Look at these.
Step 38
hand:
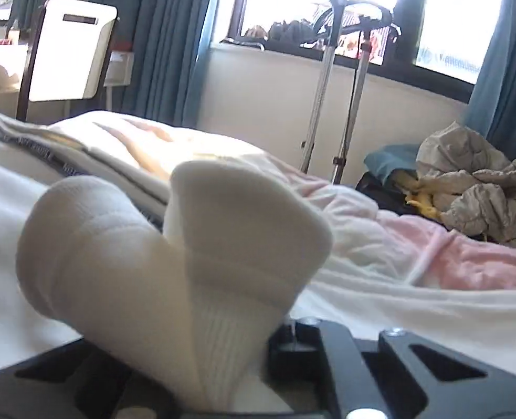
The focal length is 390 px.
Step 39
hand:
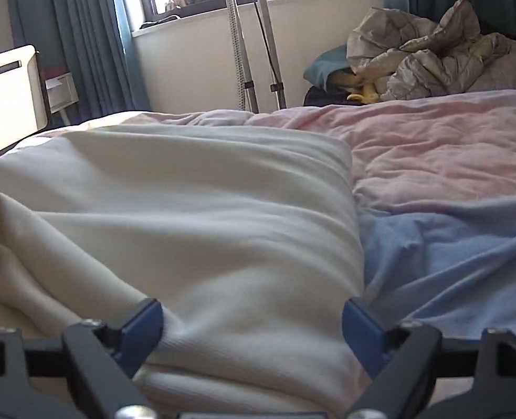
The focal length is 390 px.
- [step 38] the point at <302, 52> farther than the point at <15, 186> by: 1.49 metres
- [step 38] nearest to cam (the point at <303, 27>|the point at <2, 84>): the point at <2, 84>
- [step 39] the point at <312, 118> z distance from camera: 0.50 metres
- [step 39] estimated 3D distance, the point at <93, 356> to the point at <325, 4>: 1.74 metres
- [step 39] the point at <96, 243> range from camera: 0.17 metres
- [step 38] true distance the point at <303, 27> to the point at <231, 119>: 0.61 metres
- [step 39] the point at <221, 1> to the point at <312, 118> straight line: 1.45 metres
